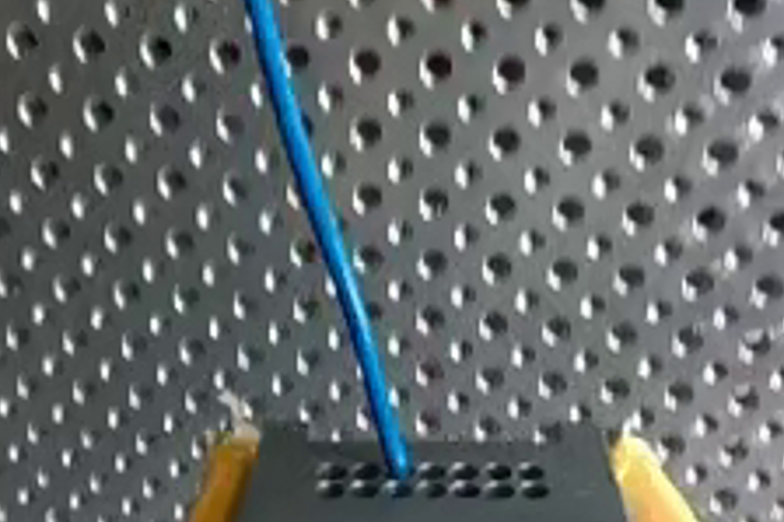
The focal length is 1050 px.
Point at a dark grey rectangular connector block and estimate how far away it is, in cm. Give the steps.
Position in the image: (502, 513)
Opposite edges: (246, 502), (621, 502)
Size in the image = 621 - 246 = 375 px
Physical size ≈ 3.9 cm
Distance = focal length × physical size / size in the image = 1050 × 3.9 / 375 = 10.9 cm
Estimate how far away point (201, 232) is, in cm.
33.0
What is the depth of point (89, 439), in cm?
38.1
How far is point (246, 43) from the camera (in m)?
0.297
